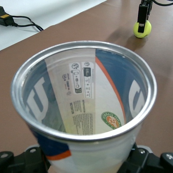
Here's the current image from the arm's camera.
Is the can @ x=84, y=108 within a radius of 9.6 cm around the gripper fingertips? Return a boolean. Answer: True
